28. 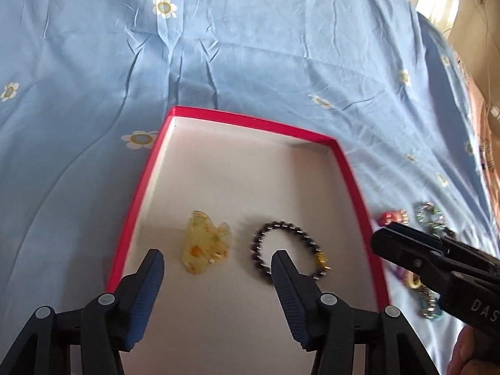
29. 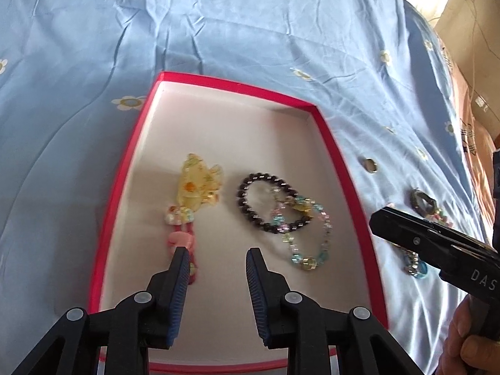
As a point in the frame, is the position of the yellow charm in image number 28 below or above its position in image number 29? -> Below.
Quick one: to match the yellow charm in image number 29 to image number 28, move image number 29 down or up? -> Down.
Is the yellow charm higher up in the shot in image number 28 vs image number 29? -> No.
